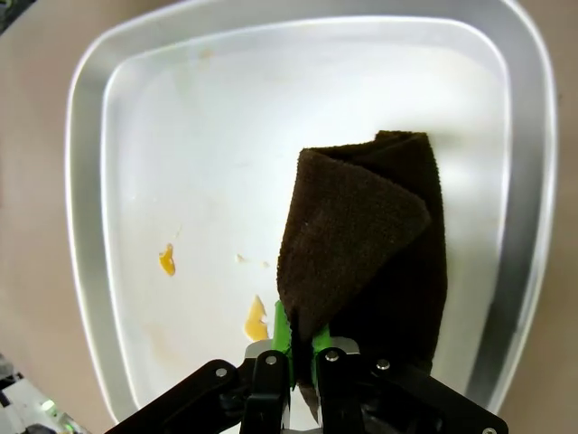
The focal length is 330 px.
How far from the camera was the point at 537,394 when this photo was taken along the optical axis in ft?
0.447

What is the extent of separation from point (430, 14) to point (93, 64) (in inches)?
8.67

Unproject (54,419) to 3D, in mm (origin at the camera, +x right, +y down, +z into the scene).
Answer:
(-588, 492, 568)

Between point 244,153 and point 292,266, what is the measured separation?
0.267ft

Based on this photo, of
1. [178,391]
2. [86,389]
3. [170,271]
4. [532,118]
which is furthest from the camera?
[86,389]

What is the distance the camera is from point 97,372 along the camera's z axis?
23.7 cm

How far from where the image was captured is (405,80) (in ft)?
0.466

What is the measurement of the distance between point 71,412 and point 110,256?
1.126 ft

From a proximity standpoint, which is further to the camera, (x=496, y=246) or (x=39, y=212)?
(x=39, y=212)

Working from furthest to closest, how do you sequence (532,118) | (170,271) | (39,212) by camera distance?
(39,212)
(170,271)
(532,118)

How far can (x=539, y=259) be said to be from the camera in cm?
11.6

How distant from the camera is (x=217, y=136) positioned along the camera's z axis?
0.184 metres

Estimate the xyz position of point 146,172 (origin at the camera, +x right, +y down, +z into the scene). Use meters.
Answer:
(-0.096, -0.034, 0.208)

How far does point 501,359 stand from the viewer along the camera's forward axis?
13.0 cm

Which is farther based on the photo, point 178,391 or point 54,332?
point 54,332

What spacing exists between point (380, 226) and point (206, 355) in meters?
0.165

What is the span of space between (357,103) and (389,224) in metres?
0.071

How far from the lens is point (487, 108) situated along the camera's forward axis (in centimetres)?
12.9

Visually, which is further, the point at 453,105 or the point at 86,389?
the point at 86,389

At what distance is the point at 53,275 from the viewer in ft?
0.941

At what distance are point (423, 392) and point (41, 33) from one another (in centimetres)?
44.2

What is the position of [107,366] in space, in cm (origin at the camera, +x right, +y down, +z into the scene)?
(-16.0, 12.6, 24.0)

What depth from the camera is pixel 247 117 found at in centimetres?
17.5
